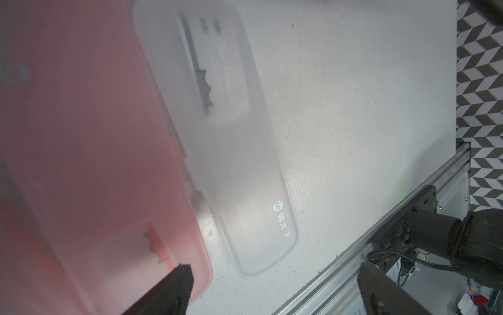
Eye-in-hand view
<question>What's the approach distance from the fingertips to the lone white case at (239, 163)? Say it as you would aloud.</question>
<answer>nine centimetres</answer>
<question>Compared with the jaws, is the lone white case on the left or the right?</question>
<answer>left</answer>
